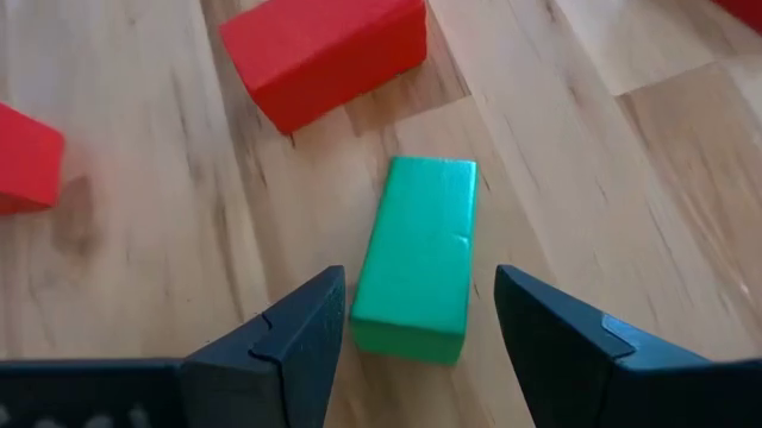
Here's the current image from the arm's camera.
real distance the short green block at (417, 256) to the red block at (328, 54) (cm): 7
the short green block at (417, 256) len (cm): 6
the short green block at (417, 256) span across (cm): 3
